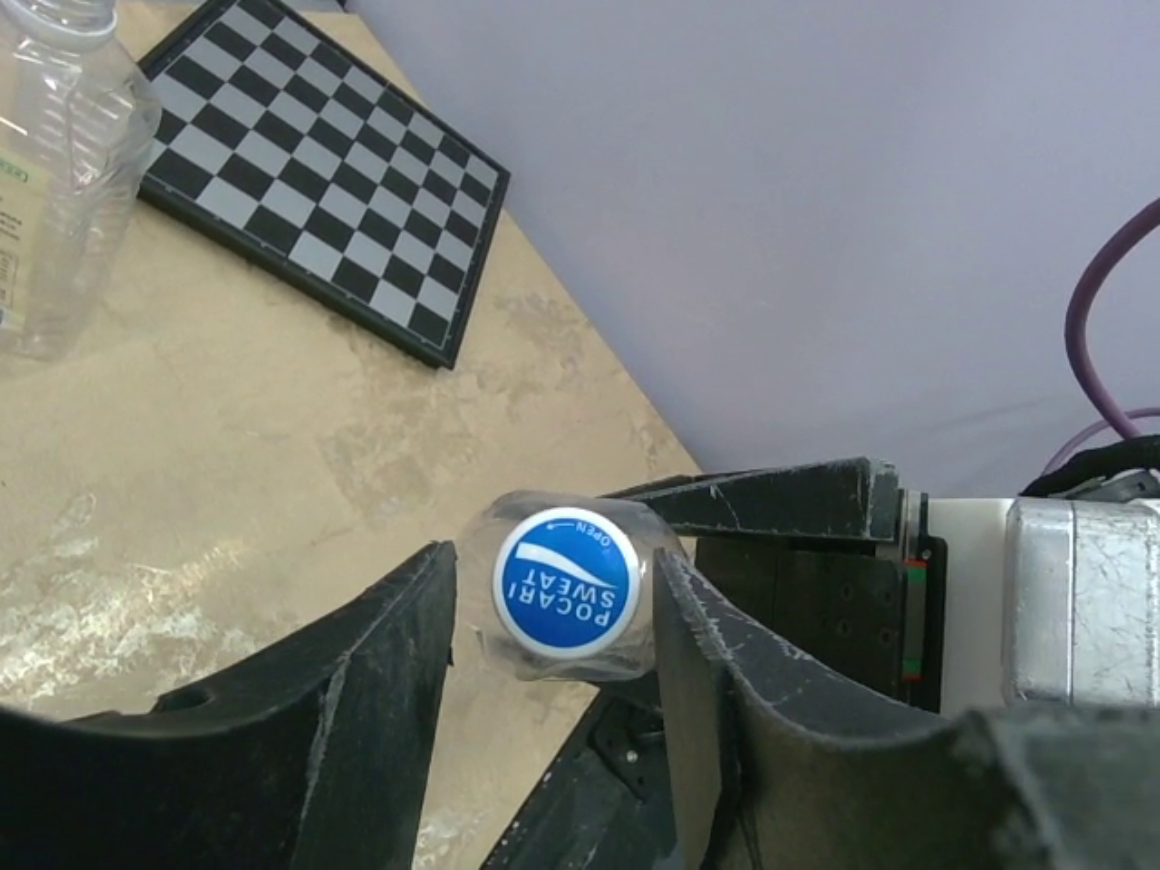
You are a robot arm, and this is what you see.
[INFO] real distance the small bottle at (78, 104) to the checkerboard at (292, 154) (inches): 12.2
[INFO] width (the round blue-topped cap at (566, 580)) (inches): 1.1
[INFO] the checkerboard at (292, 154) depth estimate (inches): 23.7
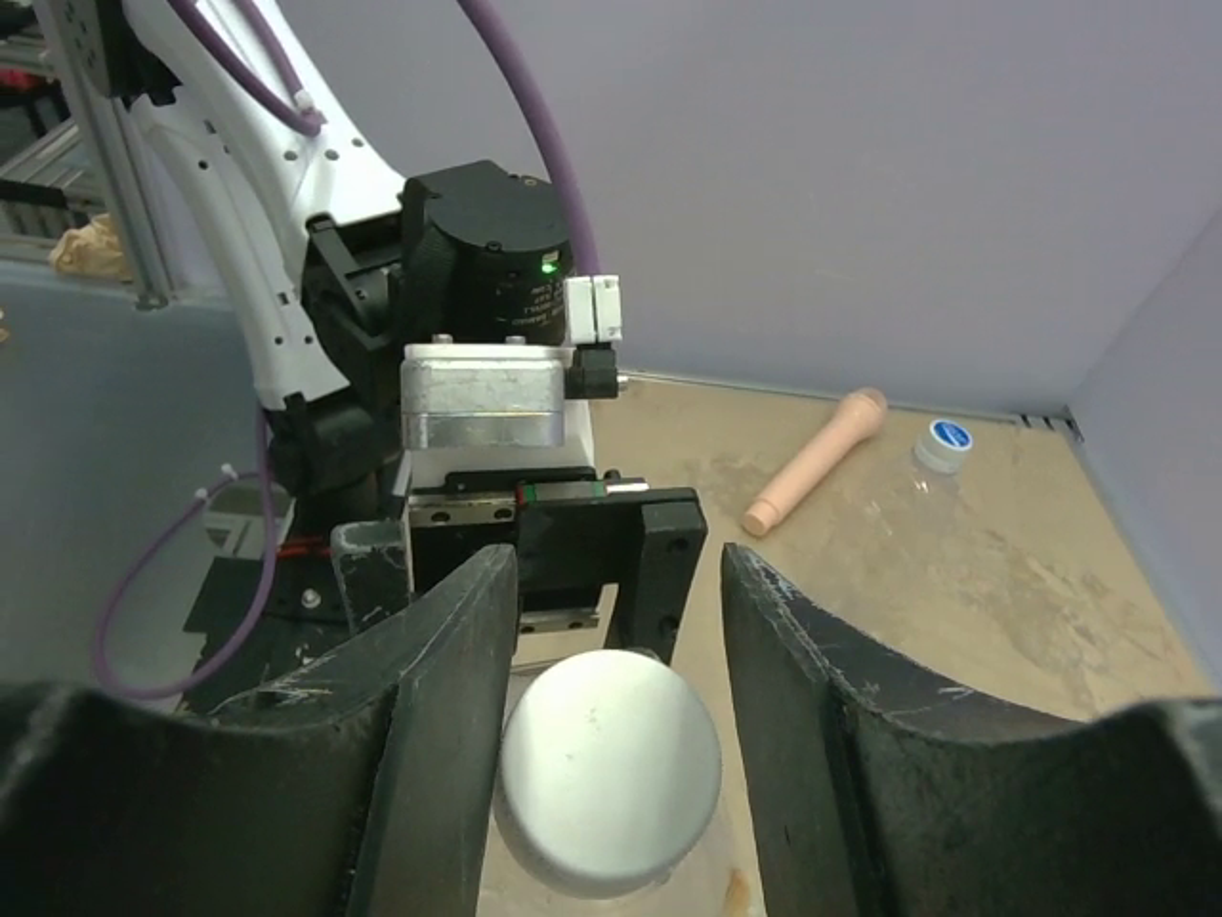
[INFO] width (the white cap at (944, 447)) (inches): 1.2
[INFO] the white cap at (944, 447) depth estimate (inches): 19.1
